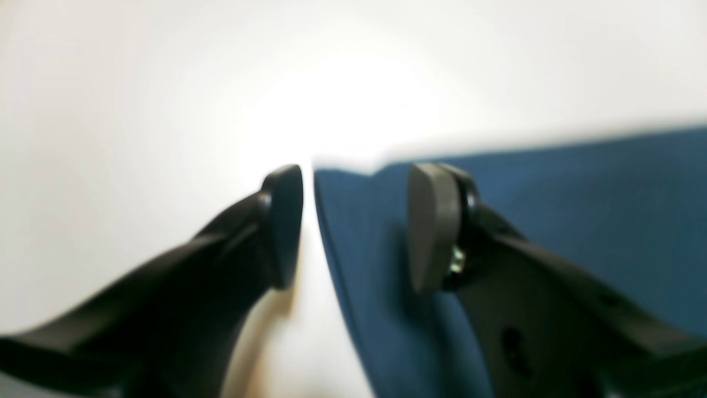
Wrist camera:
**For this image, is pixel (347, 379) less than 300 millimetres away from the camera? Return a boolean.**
true

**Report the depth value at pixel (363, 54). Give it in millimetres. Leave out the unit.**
181

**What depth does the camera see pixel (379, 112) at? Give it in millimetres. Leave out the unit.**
170

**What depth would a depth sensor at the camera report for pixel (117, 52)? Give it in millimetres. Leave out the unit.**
173

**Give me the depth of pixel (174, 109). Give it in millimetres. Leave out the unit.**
165

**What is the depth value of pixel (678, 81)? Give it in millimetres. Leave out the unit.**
187

